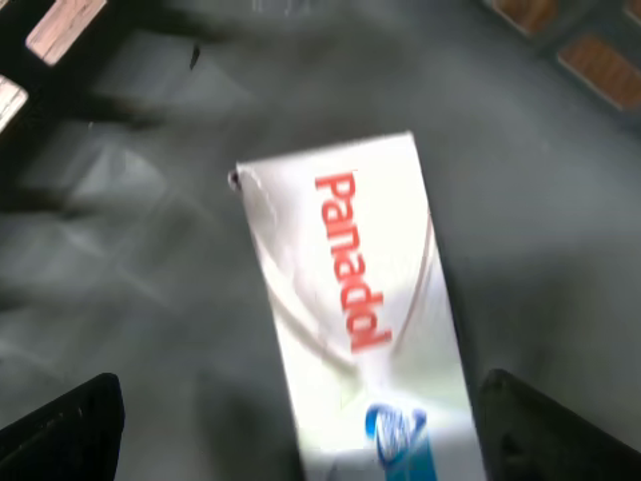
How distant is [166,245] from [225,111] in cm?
4.6

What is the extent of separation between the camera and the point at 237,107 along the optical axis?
137mm

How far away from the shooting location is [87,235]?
0.131 m

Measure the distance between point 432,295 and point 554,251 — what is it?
0.045 metres

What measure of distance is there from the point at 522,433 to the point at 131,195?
12.0 centimetres

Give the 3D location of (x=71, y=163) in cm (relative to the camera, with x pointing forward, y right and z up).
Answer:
(13.0, -7.7, 2.4)

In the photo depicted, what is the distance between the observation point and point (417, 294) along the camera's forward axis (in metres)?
0.140

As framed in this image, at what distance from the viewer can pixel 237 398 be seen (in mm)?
134

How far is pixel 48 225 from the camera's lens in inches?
5.10

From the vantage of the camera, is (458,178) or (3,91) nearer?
(3,91)

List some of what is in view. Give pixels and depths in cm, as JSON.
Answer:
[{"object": "Panadol box", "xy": [359, 307], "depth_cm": 13.8}]

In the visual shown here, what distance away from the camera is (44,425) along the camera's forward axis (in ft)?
0.224

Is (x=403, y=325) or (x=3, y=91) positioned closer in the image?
(x=3, y=91)

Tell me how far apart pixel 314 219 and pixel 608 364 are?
0.110 m

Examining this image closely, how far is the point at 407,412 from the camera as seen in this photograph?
0.457 ft

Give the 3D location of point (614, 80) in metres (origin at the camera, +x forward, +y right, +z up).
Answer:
(0.135, 0.090, 0.049)

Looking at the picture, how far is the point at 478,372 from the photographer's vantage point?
0.472 ft
